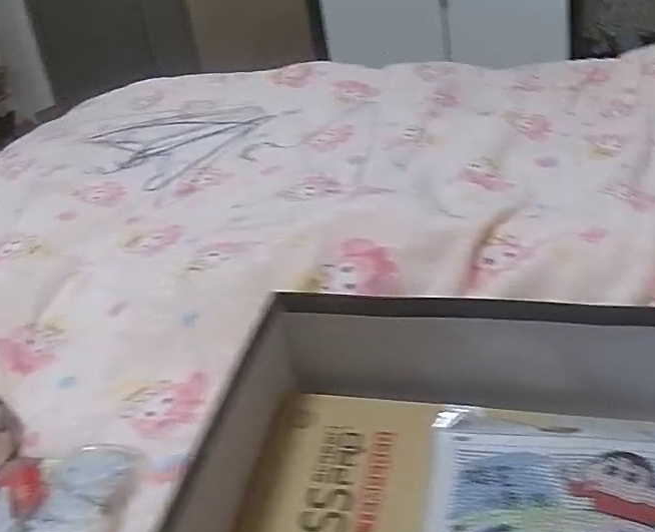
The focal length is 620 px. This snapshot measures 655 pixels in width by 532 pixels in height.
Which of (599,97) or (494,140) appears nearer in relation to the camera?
(494,140)

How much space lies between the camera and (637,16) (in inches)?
65.20

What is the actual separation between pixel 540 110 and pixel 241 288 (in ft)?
2.000

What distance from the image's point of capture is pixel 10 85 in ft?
8.184

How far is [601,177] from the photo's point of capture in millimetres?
700

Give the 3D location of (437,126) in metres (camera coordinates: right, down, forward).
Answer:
(0.159, -0.212, 0.901)

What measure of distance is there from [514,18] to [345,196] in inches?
52.01

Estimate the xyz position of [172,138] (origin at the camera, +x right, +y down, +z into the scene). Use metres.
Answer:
(-0.276, -0.237, 1.082)

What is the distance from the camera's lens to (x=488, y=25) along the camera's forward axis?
178.7cm

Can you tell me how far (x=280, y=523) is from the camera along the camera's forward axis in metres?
0.354

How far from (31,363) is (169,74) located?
2234mm

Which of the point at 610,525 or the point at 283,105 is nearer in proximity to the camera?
the point at 610,525

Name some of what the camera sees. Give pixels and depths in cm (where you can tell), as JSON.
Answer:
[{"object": "clear toy packet", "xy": [75, 522]}, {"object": "pink cartoon quilt", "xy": [466, 201], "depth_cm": 65.7}, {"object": "dark open box", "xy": [486, 322], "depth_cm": 39.2}]

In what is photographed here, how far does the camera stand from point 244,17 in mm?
2032

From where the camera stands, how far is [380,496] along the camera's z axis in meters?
0.359

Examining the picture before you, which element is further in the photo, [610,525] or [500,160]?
[500,160]

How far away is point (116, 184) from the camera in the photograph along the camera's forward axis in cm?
93.4

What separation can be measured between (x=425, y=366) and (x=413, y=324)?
0.117 ft
